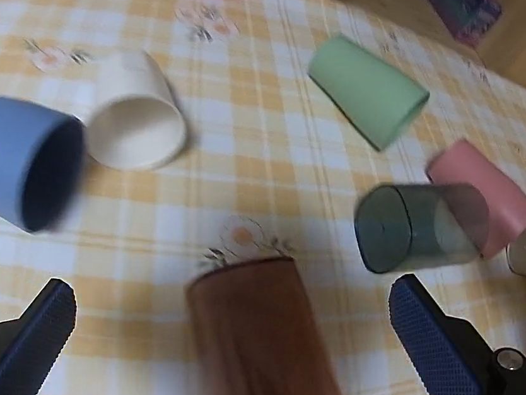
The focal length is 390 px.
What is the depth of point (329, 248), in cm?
26.9
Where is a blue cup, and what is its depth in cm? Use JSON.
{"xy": [0, 159], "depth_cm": 16.7}
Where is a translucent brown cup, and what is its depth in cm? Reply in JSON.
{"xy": [265, 354], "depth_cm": 15.9}
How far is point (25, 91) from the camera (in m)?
0.27
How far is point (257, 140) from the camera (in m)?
0.31
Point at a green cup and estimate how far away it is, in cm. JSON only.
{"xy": [366, 89], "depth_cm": 31.5}
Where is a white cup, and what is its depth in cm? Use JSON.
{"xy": [139, 121], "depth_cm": 23.7}
